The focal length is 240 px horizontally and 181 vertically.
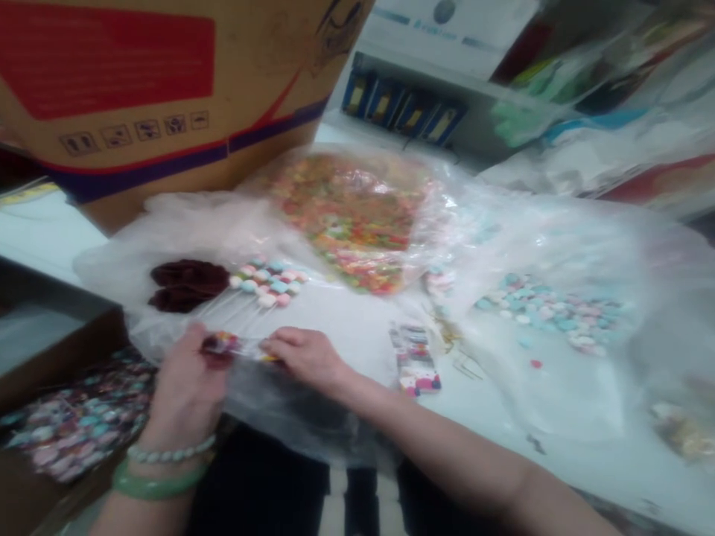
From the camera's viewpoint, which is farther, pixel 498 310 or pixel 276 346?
pixel 498 310

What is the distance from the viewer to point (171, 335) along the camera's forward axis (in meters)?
0.300

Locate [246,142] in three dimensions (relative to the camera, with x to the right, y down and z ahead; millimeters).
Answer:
(-225, -337, 458)

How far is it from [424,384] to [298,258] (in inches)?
14.66

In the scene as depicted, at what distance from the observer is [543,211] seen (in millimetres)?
623

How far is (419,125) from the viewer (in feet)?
3.719

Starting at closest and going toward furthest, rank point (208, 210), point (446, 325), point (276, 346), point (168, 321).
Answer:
point (276, 346)
point (168, 321)
point (208, 210)
point (446, 325)

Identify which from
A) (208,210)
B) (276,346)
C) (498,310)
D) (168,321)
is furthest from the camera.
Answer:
(498,310)

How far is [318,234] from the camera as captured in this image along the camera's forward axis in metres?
0.529

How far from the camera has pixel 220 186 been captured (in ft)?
1.581

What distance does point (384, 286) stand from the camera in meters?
0.492

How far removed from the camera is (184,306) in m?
0.329

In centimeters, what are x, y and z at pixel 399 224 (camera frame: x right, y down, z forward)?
(10.5, -14.9, 64.4)

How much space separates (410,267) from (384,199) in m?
0.280

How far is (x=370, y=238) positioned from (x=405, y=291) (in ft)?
0.615

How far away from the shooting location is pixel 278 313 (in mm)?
387

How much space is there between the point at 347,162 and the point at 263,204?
30.2cm

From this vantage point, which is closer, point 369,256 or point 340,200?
point 369,256

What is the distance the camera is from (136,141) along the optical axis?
26.8 cm

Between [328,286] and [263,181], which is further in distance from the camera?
[263,181]

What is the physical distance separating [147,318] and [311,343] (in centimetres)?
27.0

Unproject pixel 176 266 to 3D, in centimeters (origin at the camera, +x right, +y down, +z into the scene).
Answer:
(-30.1, -0.3, 35.7)

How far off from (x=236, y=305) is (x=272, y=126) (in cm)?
50.1
